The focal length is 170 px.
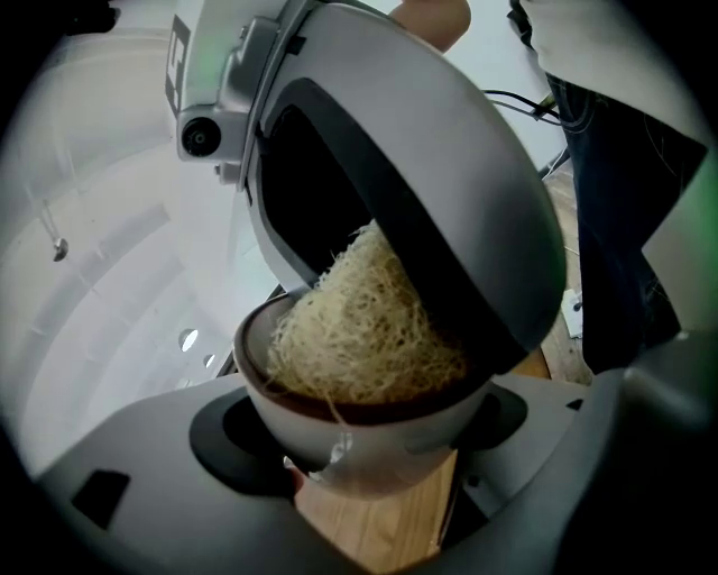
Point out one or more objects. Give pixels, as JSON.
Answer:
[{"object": "cup", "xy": [386, 427]}]

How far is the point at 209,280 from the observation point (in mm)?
2763

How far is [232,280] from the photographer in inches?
112.74

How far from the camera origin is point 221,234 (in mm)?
2010

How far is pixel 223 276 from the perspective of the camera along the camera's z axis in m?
2.700
